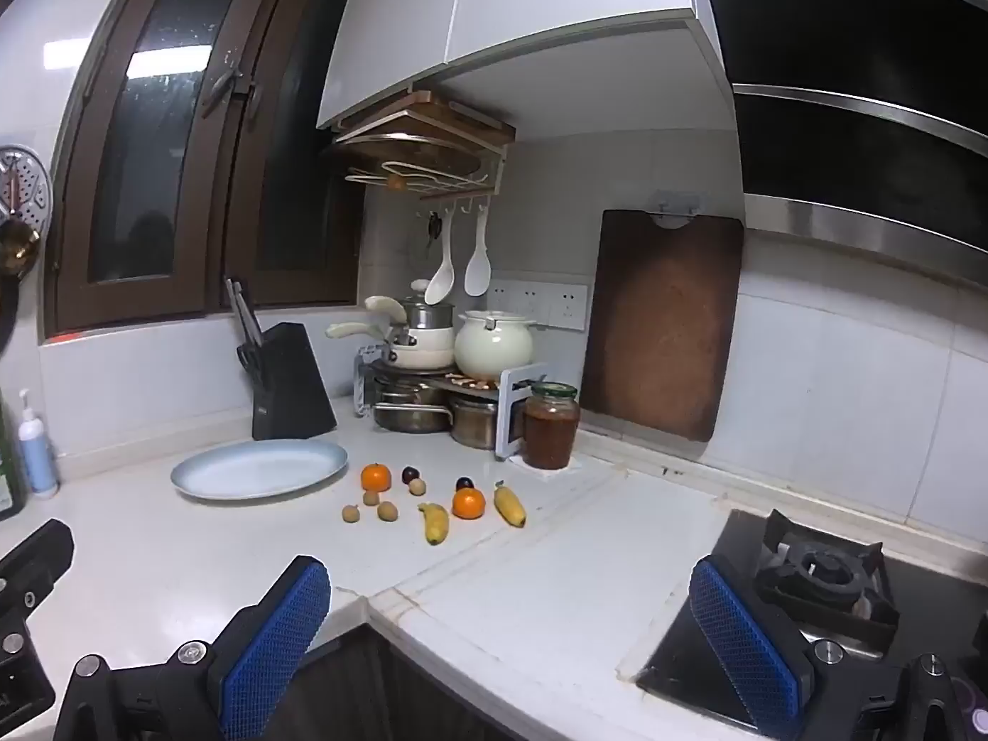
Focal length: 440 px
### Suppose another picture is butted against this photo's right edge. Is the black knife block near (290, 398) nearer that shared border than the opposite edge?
no

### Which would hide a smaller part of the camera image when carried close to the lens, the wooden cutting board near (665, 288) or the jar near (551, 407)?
the jar

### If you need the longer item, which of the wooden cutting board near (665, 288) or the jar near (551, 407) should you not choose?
the jar

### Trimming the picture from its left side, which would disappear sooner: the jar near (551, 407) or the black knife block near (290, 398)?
the black knife block

